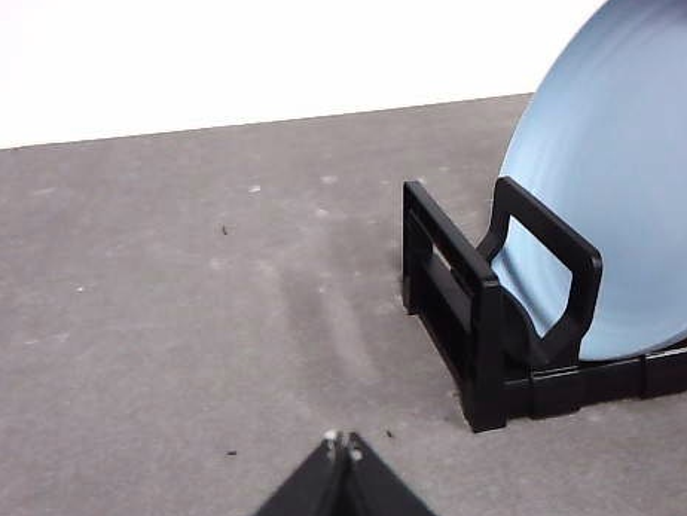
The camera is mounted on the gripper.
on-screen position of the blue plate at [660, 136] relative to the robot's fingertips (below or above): above
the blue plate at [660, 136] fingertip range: 277 mm
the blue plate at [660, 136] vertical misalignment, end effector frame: 40 mm up
